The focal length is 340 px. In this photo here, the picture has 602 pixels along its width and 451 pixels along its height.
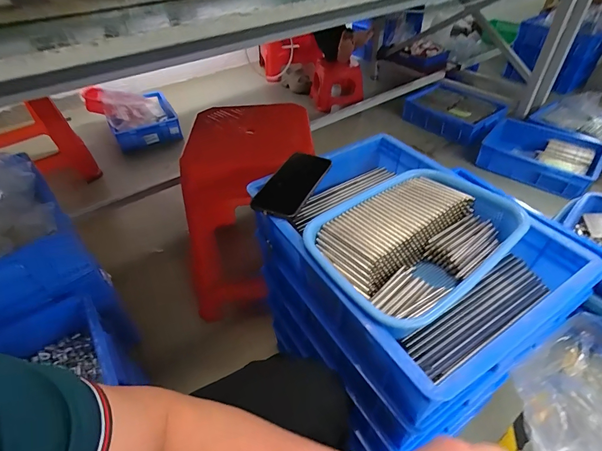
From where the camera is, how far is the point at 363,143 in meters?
0.640

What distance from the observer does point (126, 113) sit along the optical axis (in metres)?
1.481

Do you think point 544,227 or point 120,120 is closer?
point 544,227

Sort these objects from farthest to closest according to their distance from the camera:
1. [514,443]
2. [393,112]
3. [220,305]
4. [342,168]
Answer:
[393,112], [220,305], [514,443], [342,168]

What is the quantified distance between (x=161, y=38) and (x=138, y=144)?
4.284 feet

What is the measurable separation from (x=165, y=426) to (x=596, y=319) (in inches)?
36.44

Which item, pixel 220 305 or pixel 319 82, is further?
pixel 319 82

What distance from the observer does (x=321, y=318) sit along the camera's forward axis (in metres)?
0.504

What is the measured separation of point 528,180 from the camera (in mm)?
1329

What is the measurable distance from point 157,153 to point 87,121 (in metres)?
0.387

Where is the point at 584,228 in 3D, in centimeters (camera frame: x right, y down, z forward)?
(70.0, 0.8, 84.5)

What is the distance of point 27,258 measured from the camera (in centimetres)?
60.8

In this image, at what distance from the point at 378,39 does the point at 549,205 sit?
4.563 ft

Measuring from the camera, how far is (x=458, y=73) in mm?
1909

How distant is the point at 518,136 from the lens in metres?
1.489

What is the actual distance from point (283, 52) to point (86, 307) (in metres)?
1.924

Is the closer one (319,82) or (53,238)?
(53,238)

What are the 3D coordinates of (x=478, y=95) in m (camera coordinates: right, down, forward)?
(0.923, -0.676, 1.786)

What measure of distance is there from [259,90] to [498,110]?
1.322m

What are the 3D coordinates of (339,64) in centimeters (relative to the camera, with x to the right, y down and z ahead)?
(21.1, -88.9, 189.2)

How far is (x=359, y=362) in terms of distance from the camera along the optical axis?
0.456m

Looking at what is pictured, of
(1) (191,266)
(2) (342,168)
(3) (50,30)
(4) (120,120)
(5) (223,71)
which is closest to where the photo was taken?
(3) (50,30)

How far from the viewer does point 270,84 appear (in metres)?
2.079
